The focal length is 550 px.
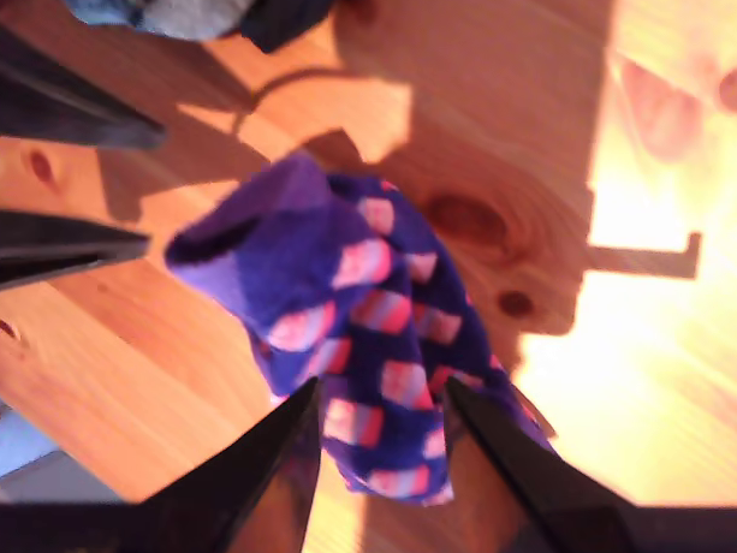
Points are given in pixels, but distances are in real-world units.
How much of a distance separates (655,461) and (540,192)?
121mm

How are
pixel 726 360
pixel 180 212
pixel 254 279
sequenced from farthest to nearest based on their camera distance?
pixel 180 212 → pixel 726 360 → pixel 254 279

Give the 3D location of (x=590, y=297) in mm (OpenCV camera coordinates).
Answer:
(90, 9, 220)

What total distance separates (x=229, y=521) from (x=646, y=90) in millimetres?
203

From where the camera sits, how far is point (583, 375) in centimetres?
22.7

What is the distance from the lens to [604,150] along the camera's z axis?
20.9 centimetres

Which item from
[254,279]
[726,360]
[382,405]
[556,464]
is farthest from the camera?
[726,360]

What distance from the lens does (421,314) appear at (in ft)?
0.74

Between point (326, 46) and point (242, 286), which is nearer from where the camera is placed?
point (242, 286)

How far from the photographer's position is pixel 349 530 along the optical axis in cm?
27.5

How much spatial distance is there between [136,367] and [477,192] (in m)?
0.20

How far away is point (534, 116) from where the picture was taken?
214mm

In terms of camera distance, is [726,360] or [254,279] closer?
[254,279]

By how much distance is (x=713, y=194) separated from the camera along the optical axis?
0.20 m

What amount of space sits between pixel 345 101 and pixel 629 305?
14.3cm

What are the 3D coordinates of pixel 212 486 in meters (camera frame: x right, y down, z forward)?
(-0.024, 0.032, 0.083)

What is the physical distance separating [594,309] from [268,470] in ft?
0.56

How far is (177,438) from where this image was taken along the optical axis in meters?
0.29

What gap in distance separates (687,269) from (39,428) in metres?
0.35

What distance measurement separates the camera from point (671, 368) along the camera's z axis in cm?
21.7

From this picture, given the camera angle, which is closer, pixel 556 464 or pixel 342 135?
pixel 556 464

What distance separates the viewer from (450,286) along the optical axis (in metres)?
0.22

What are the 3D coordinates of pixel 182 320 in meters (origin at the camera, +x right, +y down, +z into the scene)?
(-0.095, 0.022, 0.280)
